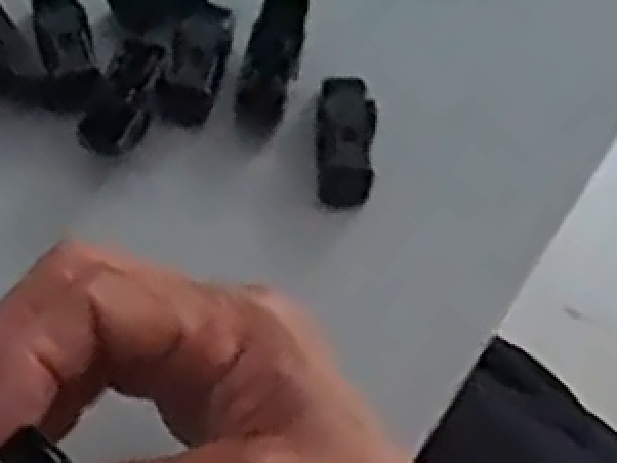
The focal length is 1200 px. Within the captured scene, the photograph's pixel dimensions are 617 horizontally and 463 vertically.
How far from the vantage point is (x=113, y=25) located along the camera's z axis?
0.418 meters

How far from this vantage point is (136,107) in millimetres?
403

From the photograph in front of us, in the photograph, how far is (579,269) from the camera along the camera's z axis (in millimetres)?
1058

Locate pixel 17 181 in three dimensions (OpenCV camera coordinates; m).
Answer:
(-0.098, -0.017, 0.397)

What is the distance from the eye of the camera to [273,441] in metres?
0.284

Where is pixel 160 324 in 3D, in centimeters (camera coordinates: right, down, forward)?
(-3.5, 2.2, 28.0)

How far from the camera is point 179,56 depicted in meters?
0.414

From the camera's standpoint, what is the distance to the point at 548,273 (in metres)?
1.053

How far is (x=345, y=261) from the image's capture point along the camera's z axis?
16.49 inches

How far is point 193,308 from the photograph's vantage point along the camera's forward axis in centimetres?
28.6

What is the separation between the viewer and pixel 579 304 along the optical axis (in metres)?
1.051

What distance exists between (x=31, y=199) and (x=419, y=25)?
0.530 feet

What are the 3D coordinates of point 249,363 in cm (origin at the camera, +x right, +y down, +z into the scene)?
(-1.4, 3.1, 28.2)
